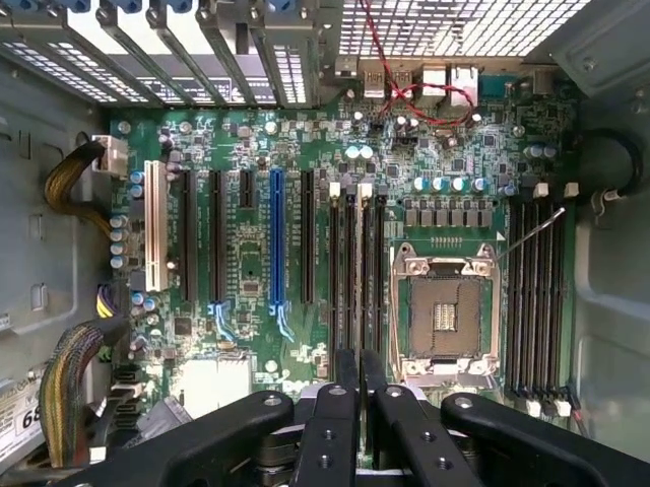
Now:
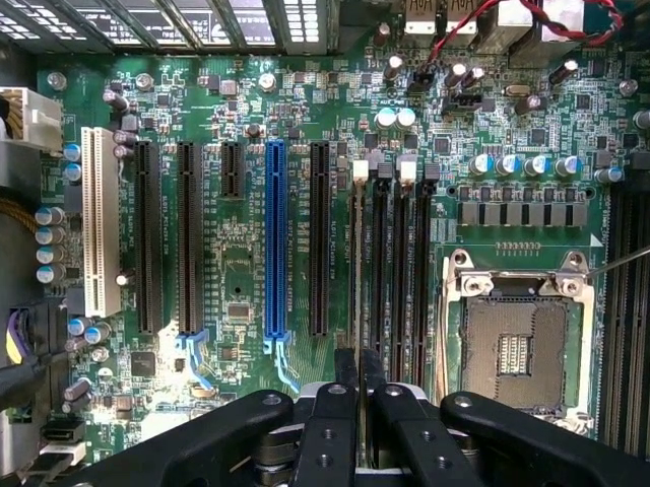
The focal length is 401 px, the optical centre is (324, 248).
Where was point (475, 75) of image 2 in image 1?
[412, 124]
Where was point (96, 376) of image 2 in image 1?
[149, 335]
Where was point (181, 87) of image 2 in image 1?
[210, 131]
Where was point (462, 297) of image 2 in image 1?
[407, 276]
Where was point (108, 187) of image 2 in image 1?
[161, 201]
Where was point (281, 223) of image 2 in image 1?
[281, 225]
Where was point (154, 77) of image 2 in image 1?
[192, 124]
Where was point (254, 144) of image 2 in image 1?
[262, 171]
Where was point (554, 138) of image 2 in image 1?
[469, 165]
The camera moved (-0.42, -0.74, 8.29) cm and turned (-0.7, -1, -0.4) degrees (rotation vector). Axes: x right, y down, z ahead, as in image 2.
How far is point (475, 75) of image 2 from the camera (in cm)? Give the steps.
Same point in image 1: (412, 124)
Lens distortion: small
With the camera's turn undone = (412, 124) rotated by (0.7, 1, 0.4) degrees = (421, 119)
Disparity in x = 421 - 475 = -54 px
Pixels from centre = 421 - 324 = 97 px
Depth = (focal length × move right - pixels from centre × move ahead) / disparity = (401 × (-0.42) - 97 × 8.29) / (-54) = (-168.42 - 804.13) / (-54) = -972.55 / (-54) = 18.0 cm
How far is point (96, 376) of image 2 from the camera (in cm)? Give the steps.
Same point in image 1: (149, 335)
Lens distortion: small
With the camera's turn undone = (149, 335) rotated by (0.7, 1, 0.4) degrees = (157, 328)
Disparity in x = 157 - 96 = 61 px
Pixels from centre = 157 - 324 = -167 px
Depth = (focal length × move right - pixels from centre × move ahead) / disparity = (401 × (-0.42) - (-167) × 8.29) / 61 = (-168.42 - (-1384.43)) / 61 = 1216.01 / 61 = 19.9 cm
